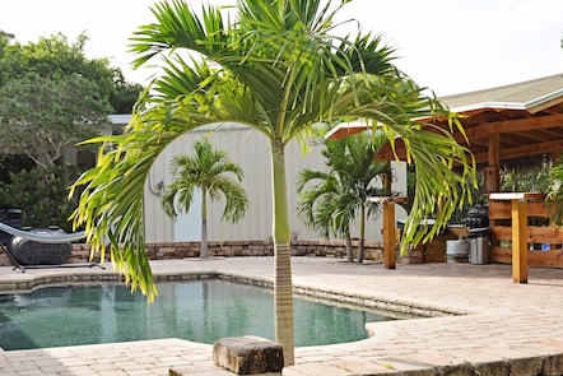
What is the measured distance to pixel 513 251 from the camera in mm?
9497

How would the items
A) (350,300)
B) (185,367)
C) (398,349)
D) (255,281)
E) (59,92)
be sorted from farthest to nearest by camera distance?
(59,92) → (255,281) → (350,300) → (398,349) → (185,367)

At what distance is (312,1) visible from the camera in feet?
13.7

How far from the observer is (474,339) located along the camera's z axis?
17.7ft

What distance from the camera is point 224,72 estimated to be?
4.04m

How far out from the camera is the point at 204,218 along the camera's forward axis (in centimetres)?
1573

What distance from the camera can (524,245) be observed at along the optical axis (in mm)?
9352

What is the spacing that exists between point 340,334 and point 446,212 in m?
3.15

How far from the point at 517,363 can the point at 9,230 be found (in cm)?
1015

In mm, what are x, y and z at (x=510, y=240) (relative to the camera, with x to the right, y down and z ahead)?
(3646, 834, 12246)

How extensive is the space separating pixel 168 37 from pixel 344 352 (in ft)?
7.99

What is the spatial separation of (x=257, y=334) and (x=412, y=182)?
11.0 m

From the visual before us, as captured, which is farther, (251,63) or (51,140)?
(51,140)

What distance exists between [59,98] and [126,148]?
14.1 m

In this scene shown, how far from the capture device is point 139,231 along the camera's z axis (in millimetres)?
4008

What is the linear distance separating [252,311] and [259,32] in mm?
6004

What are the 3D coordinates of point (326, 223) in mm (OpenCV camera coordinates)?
(783, 619, 13283)

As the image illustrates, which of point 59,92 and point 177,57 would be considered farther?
point 59,92

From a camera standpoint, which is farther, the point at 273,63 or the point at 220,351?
the point at 273,63

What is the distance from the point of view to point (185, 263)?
1499cm

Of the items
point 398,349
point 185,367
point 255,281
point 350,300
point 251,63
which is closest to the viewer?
point 185,367

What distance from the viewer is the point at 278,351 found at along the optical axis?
9.58 feet

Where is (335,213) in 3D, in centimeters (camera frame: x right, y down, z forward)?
(92, 43, 1301)
